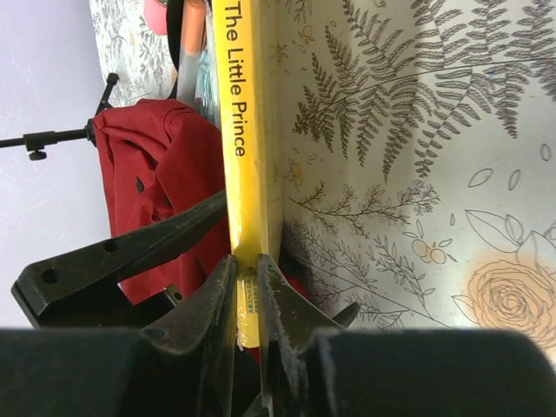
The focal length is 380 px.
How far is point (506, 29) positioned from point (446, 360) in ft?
0.524

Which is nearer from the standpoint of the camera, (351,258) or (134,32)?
(351,258)

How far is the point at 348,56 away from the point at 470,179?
0.307 feet

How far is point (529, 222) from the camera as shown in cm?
15.8

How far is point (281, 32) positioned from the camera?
0.826 feet

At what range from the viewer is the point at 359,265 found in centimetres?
24.4

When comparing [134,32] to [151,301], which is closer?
[151,301]

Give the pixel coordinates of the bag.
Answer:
[156, 174]

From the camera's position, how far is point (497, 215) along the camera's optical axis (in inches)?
6.62

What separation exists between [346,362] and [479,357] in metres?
0.012

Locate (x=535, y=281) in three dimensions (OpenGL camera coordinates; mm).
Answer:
(106, -30, -162)

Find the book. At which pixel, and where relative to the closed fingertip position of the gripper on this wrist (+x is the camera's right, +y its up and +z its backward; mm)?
[246,174], offset (1, 32, 12)

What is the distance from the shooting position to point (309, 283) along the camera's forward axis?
0.960ft

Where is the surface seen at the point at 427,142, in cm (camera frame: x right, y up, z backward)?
(7.2, 3.2, -18.6)

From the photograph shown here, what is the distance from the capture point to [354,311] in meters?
0.203

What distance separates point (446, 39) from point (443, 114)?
3.2 centimetres

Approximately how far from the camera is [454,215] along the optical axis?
184 mm

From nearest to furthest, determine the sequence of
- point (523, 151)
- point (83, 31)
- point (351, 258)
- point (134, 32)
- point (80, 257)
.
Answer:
point (523, 151), point (80, 257), point (351, 258), point (134, 32), point (83, 31)

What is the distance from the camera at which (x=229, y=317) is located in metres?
0.082
